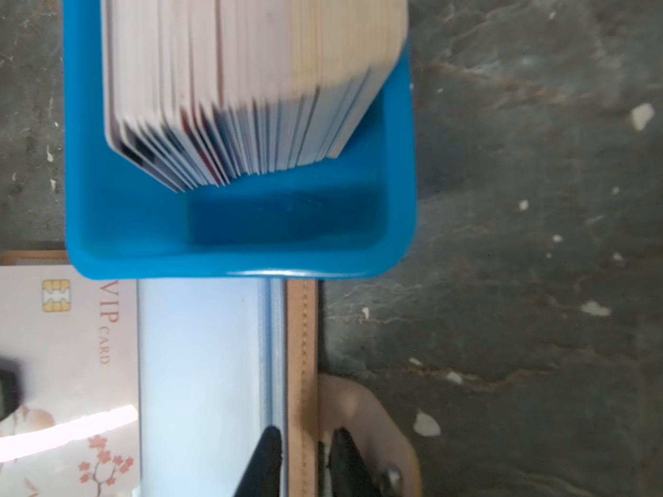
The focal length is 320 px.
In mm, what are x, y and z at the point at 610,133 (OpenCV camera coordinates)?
(74, -28, 92)

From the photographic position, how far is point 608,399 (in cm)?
9.0

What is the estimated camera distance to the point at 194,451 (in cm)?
11.9

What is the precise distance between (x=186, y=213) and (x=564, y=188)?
123mm

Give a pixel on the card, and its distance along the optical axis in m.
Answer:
(68,369), 0.114 m

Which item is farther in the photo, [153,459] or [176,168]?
[153,459]

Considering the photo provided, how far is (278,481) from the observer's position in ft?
0.26

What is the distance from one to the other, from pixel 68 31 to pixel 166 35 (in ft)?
0.16

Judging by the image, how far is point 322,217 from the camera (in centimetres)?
11.0

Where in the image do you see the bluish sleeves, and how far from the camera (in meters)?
[206,395], 0.118 meters

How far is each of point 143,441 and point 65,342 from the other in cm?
4.9

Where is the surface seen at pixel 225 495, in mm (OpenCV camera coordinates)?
(-42, 89, 117)

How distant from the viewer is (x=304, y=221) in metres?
0.11

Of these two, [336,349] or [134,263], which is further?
[336,349]

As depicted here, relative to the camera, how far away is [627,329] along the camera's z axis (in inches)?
3.52

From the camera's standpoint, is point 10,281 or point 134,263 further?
point 10,281

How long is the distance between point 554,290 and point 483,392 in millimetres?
34

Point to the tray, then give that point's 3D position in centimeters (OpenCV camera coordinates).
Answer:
(242, 264), at (-2.2, 0.4, 7.4)

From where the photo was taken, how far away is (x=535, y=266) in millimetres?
95

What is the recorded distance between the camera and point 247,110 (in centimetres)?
6.7
